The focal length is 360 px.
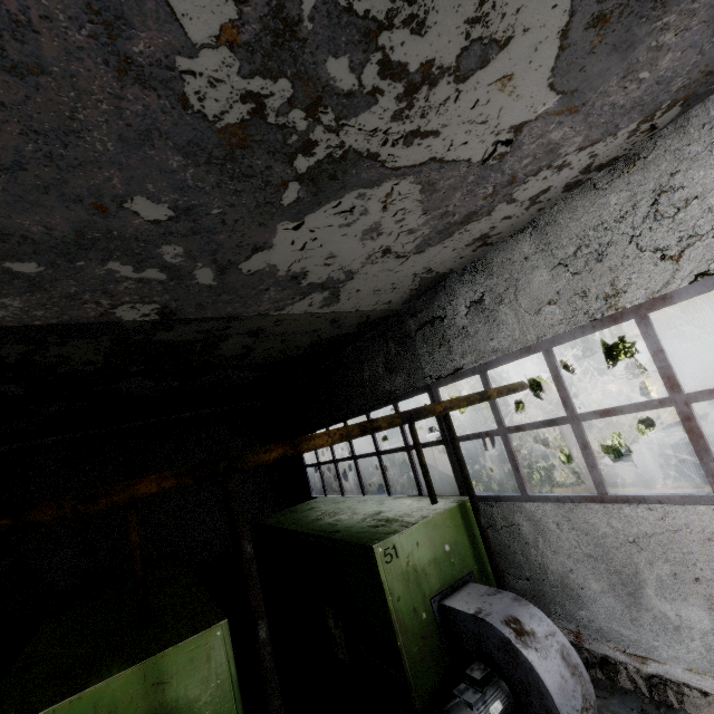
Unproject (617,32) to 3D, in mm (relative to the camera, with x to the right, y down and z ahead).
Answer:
(2044, -2543, 2801)

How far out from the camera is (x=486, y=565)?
18.6 feet

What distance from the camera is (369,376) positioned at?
377 inches

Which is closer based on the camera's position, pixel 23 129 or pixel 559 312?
pixel 23 129

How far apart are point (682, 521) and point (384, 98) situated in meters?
5.81

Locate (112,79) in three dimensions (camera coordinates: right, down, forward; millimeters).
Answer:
(-1496, -1694, 2182)

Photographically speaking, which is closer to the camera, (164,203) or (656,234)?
(164,203)

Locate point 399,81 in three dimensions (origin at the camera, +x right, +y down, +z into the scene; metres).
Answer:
(0.33, -2.09, 2.71)

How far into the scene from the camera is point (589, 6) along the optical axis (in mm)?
2535

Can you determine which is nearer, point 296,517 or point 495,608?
point 495,608

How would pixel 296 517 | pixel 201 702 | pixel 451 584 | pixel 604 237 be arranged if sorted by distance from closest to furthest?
pixel 201 702
pixel 604 237
pixel 451 584
pixel 296 517

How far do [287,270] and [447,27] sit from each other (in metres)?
3.22

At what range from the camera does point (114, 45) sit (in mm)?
2020

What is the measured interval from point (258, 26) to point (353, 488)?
19965mm

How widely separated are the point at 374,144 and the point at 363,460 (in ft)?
53.1

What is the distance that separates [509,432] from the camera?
6.32 metres

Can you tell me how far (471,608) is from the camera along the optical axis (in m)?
4.66

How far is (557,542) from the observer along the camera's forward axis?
19.0ft

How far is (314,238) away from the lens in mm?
4426

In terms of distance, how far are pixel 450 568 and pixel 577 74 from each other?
19.8 ft

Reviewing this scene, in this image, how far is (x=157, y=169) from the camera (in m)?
2.87

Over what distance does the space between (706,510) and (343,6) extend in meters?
6.12

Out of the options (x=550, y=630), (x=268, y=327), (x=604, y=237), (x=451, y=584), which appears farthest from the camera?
(x=268, y=327)
